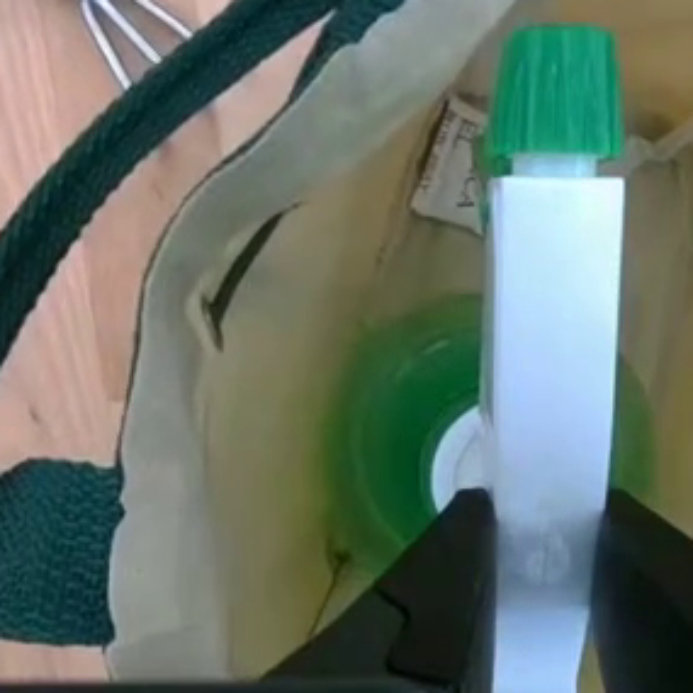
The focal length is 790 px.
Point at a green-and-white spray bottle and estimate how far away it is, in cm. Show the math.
Location: (548, 310)
Edge pixels: (484, 384), (616, 386)
Apparent span = √((616 − 484)² + (386 − 384)²) = 132 px
Real span ≈ 1.5 cm
Depth = focal length × real span ÷ apparent span = 790 × 1.5 ÷ 132 = 9.0 cm
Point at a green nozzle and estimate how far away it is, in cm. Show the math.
Location: (548, 66)
Edge pixels: (554, 25), (554, 159)
Apparent span = 159 − 25 = 134 px
Real span ≈ 1.4 cm
Depth = focal length × real span ÷ apparent span = 790 × 1.4 ÷ 134 = 8.3 cm
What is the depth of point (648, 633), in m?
0.077
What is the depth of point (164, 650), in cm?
11.5
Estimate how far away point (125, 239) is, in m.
0.244
